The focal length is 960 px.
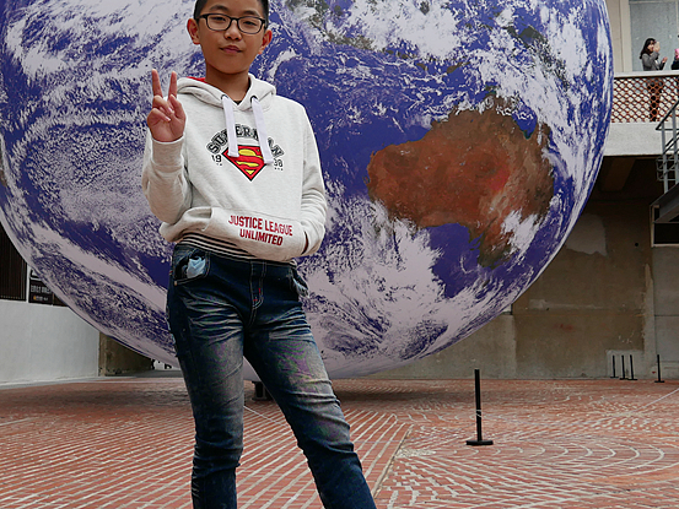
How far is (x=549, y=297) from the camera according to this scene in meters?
18.2

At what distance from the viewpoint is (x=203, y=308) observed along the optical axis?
260 centimetres

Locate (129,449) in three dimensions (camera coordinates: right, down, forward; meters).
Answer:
(-1.49, 1.38, 6.80)

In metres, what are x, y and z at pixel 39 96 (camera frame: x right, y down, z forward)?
(-2.14, -1.13, 6.69)

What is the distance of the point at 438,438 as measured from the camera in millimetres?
7375

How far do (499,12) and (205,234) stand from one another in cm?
475

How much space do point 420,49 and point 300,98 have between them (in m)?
0.90

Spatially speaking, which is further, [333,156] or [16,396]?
[16,396]

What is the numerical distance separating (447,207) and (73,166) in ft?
8.75

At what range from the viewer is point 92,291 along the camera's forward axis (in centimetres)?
729

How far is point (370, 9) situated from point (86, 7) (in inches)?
77.4

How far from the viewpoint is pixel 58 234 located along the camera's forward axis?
7.07 metres

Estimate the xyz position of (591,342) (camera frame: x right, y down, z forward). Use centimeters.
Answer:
(454, 159, 1809)

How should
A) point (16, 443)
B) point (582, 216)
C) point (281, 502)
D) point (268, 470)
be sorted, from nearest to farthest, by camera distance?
point (281, 502), point (268, 470), point (16, 443), point (582, 216)

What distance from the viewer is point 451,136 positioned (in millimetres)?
6734

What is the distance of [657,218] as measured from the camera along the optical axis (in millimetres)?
16146

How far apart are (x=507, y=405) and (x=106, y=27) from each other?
20.9 ft

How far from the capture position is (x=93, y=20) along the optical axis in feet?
21.2

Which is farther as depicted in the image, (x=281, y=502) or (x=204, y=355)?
(x=281, y=502)

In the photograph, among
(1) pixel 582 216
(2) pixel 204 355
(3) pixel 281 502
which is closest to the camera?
(2) pixel 204 355

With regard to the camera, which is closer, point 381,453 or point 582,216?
point 381,453

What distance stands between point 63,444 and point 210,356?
497 cm

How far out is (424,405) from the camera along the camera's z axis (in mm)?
10378
